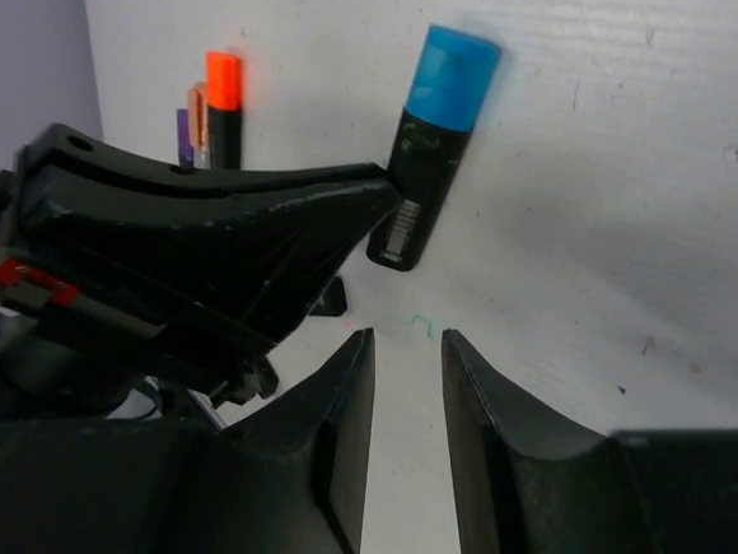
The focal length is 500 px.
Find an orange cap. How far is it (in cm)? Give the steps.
Pixel: (222, 64)
Edges: (223, 52), (223, 108)
Apparent size = 108 - 52 = 56 px
Real size ~ 3.4 cm
Distance = focal length * real size / apparent size = 500 * 3.4 / 56 = 30.4 cm
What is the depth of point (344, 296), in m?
0.28
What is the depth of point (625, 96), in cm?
15.3
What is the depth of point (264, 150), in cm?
31.9
